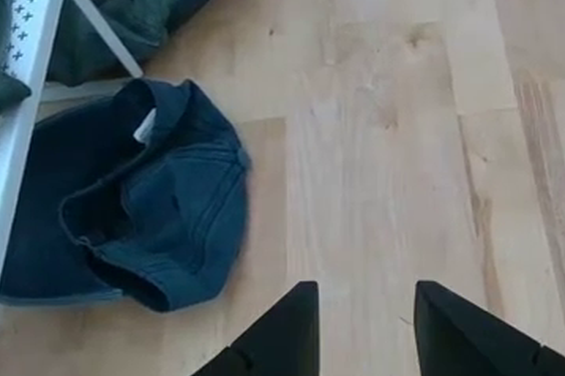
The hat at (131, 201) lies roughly 13 inches from the fingertips.
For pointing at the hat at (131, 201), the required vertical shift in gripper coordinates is down.
